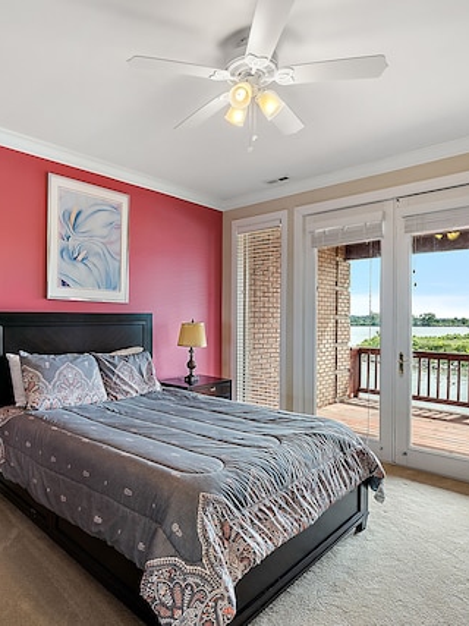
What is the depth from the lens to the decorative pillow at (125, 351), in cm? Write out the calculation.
Edges: (111, 354), (143, 348)
Actual size parallel to the image plane ≈ 30.8 cm
Apparent size = √((143 − 111)² + (354 − 348)²) = 33 px
Focal length ≈ 420 px
Distance = focal length × actual size / apparent size = 420 × 30.8 / 33 = 392.0 cm
